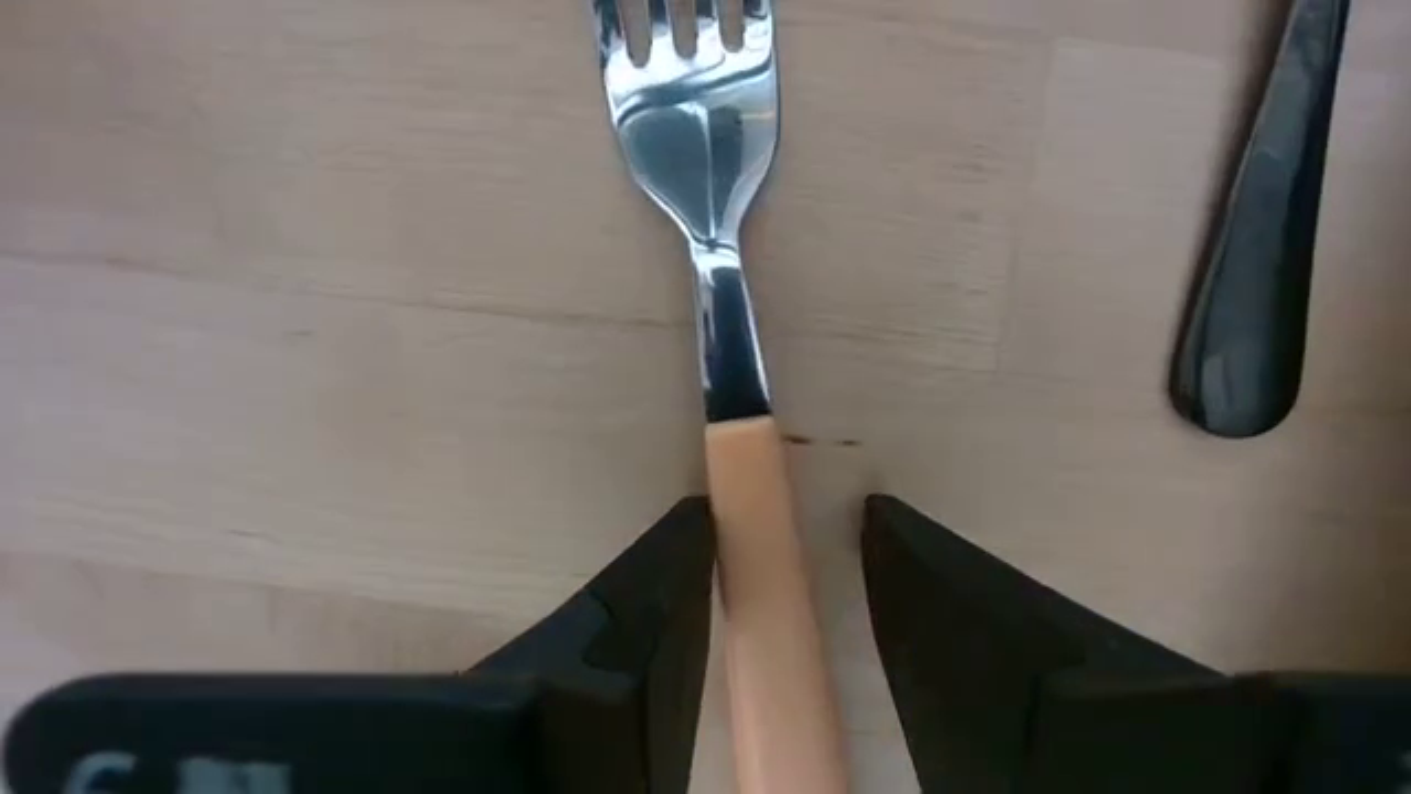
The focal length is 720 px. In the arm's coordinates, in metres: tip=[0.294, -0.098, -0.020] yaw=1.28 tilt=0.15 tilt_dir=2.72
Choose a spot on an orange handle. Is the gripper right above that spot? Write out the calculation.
Orange handle: at (761, 596)
Going straight down, the gripper lands at: (777, 529)
Error right in the picture ≈ -0.003 m
Error up in the picture ≈ -0.003 m
Picture right, in the arm's axes = (cos(yaw), sin(yaw)) = (cos(1.28), sin(1.28)) = (0.287, 0.958)
Picture up, in the arm's axes = (-sin(yaw), cos(yaw)) = (-0.958, 0.287)
Move = error right × picture right + error up × picture up = -0.003 × (0.287, 0.958) + (-0.003) × (-0.958, 0.287) = (0.002, -0.004) m
Target = tip + move = (0.294, -0.098) + (0.002, -0.004) = (0.296, -0.102) m
Distance to move = √(0.002² + (-0.004)²) = 0.004 m
Lined up (within 0.02 m)? 0.004 < 0.02, so yes
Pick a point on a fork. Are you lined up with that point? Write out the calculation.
Fork: at (711, 243)
Going straight down, the gripper lands at: (777, 529)
Error right in the picture ≈ -0.010 m
Error up in the picture ≈ 0.043 m
Picture right, in the arm's axes = (cos(yaw), sin(yaw)) = (cos(1.28), sin(1.28)) = (0.287, 0.958)
Picture up, in the arm's axes = (-sin(yaw), cos(yaw)) = (-0.958, 0.287)
Move = error right × picture right + error up × picture up = -0.010 × (0.287, 0.958) + 0.043 × (-0.958, 0.287) = (-0.044, 0.003) m
Target = tip + move = (0.294, -0.098) + (-0.044, 0.003) = (0.250, -0.095) m
Distance to move = √((-0.044)² + 0.003²) = 0.044 m
Lined up (within 0.02 m)? 0.044 ≥ 0.02, so no
